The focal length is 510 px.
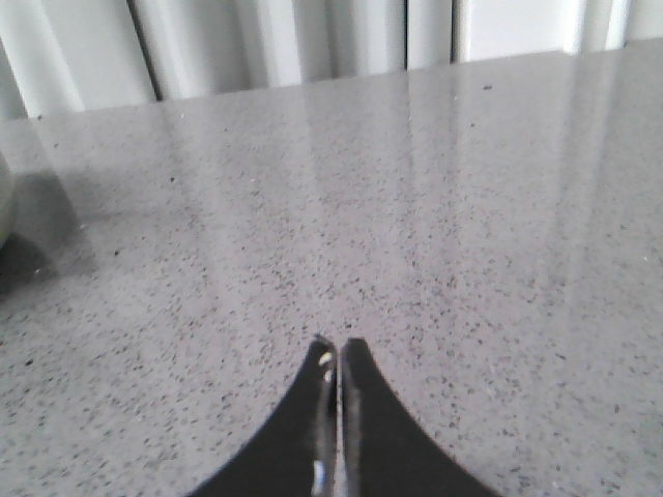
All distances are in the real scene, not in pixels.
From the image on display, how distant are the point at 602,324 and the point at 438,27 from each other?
466 millimetres

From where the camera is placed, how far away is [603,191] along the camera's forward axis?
1.040ft

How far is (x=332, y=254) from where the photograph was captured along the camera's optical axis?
28.8cm

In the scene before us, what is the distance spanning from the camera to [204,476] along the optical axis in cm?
17.8

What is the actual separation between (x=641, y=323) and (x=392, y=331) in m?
0.11

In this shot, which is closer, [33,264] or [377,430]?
[377,430]

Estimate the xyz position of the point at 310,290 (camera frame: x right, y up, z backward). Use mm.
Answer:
(-13, -27, -261)

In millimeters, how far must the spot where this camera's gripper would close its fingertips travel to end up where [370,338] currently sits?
111

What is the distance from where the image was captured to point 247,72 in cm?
59.7

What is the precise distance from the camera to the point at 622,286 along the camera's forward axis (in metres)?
0.24

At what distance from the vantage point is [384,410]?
8.3cm

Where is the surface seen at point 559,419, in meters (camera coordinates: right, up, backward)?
(0.080, -0.065, -0.182)

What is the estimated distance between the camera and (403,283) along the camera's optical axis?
25.8cm

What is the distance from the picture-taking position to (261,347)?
0.23 m

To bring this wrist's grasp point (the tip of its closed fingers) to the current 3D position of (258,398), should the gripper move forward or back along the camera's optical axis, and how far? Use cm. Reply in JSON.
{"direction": "forward", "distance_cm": 8.7}

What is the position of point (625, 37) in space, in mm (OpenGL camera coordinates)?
(338, 234, -597)

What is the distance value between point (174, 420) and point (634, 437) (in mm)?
166

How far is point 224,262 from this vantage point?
0.29 metres

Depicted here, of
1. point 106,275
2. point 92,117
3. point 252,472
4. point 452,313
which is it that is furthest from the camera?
point 92,117

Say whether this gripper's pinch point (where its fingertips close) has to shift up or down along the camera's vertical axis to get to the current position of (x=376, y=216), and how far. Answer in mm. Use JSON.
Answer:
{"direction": "up", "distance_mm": 45}

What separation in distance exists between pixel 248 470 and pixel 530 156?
0.35 metres

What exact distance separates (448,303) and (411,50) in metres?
0.45

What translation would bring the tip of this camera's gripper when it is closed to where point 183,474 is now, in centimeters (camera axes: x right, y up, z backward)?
(-5.4, -5.1, -6.1)

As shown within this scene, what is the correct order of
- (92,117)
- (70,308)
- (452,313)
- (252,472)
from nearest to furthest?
(252,472)
(452,313)
(70,308)
(92,117)

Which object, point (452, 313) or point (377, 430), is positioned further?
point (452, 313)

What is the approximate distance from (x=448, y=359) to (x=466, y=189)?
6.12 inches

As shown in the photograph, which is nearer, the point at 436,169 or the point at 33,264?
the point at 33,264
